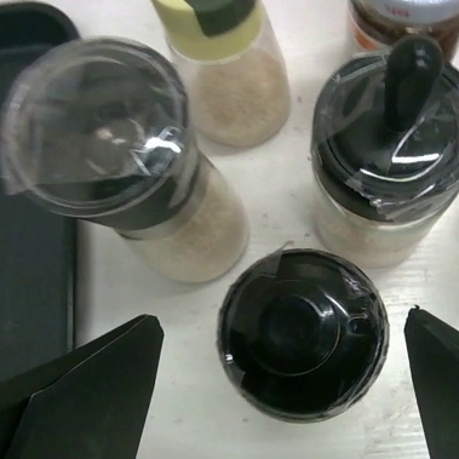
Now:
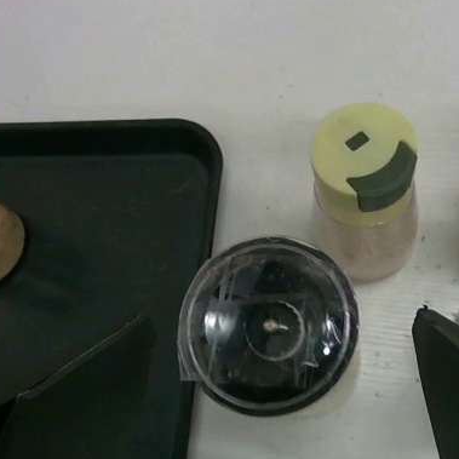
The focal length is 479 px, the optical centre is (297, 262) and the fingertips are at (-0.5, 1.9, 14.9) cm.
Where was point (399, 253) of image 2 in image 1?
[273, 111]
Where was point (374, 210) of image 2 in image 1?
[219, 33]
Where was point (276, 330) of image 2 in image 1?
[110, 141]
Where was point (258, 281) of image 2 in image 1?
[81, 82]
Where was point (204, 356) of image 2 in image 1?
[28, 161]
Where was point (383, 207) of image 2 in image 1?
[227, 30]
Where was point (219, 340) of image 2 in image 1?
[44, 145]
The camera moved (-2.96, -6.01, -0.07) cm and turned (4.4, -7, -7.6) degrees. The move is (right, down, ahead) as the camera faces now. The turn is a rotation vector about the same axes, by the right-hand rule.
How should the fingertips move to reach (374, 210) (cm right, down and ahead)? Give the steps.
Match in image 1: (219, 33)
Lens distortion: small
Corrected for the turn = (219, 33) rotated by (-4.4, 7, 7.6) degrees = (307, 74)
Parallax in y = 74 - 210 = -136 px
Pixels from centre = 74 - 262 = -188 px
Depth = (focal length * move down - pixels from centre * move ahead) / parallax = (479 * (-6.01) - (-188) * (-0.07)) / (-136) = (-2878.79 - 13.16) / (-136) = -2891.95 / (-136) = 21.3 cm
Right of the camera = (x - centre x) * depth / focal length = (374 - 297) * 21.3 / 479 = 3.4 cm
Down from the camera = (y - centre y) * depth / focal length = (210 - 262) * 21.3 / 479 = -2.3 cm
From the fingertips = (right, down, depth) - fingertips = (3.4, -2.3, 21.3) - (-0.5, 1.9, 14.9) = (3.9, -4.2, 6.4) cm
Between the fingers? no
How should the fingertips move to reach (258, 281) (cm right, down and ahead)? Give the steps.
Match in image 1: (81, 82)
Lens distortion: small
Corrected for the turn = (81, 82) rotated by (-4.4, 7, 7.6) degrees = (174, 108)
Parallax in y = 108 - 281 = -173 px
Pixels from centre = 108 - 262 = -154 px
Depth = (focal length * move down - pixels from centre * move ahead) / parallax = (479 * (-6.01) - (-154) * (-0.07)) / (-173) = (-2878.79 - 10.78) / (-173) = -2889.57 / (-173) = 16.7 cm
Right of the camera = (x - centre x) * depth / focal length = (258 - 297) * 16.7 / 479 = -1.4 cm
Down from the camera = (y - centre y) * depth / focal length = (281 - 262) * 16.7 / 479 = 0.7 cm
From the fingertips = (right, down, depth) - fingertips = (-1.4, 0.7, 16.7) - (-0.5, 1.9, 14.9) = (-0.9, -1.2, 1.8) cm
Between the fingers? no
